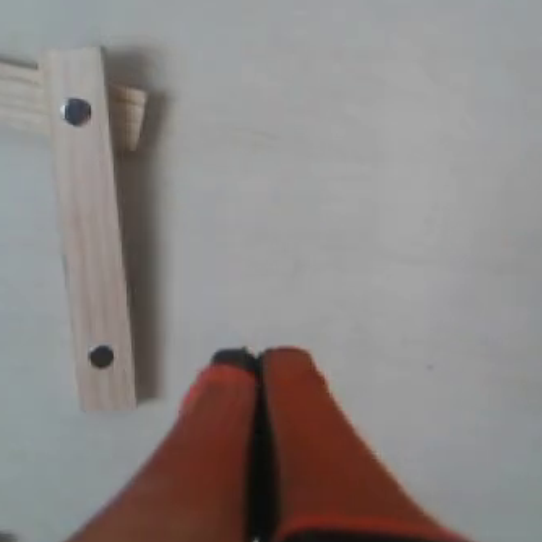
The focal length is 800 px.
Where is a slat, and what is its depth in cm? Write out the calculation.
Pixel: (70, 73)
Opposite edges: (69, 50), (111, 408)
Apparent size = √((111 - 69)² + (408 - 50)²) = 360 px
Real size ≈ 10.7 cm
Depth = focal length × real size / apparent size = 800 × 10.7 / 360 = 23.8 cm
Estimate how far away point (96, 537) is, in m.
0.069
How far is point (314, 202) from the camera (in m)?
0.242
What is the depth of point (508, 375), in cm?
25.0
